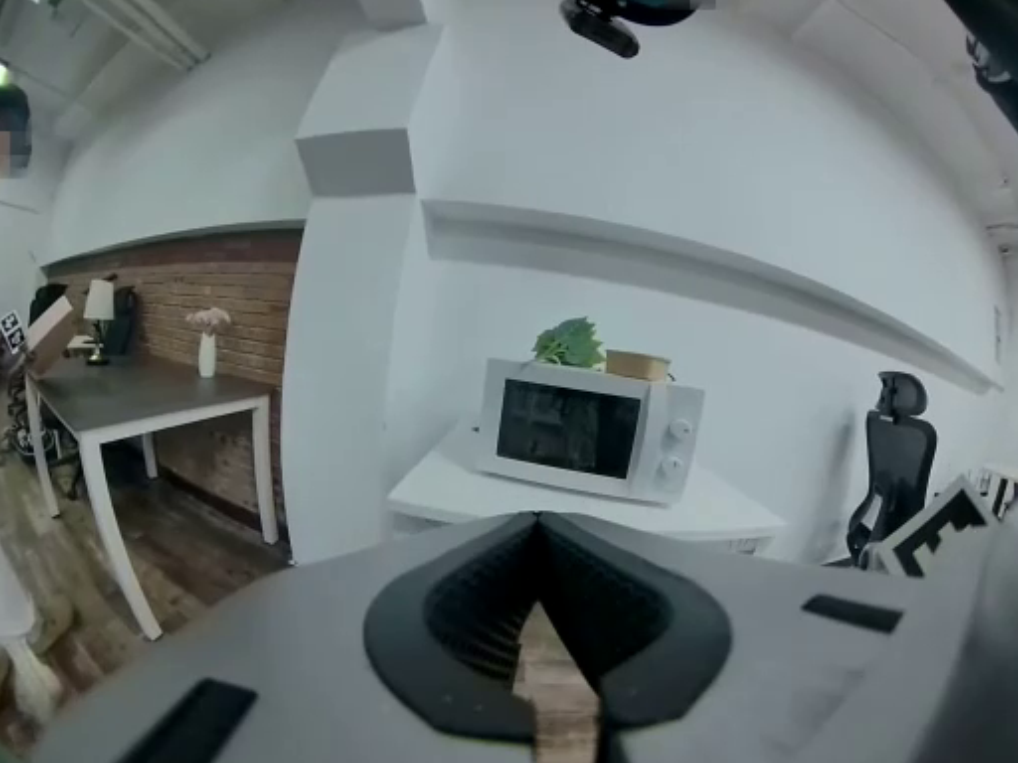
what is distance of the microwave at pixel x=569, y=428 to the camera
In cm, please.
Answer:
57.8 centimeters
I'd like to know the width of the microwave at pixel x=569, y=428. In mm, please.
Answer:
241 millimeters
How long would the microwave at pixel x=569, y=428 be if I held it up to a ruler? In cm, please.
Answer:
42.5 centimeters
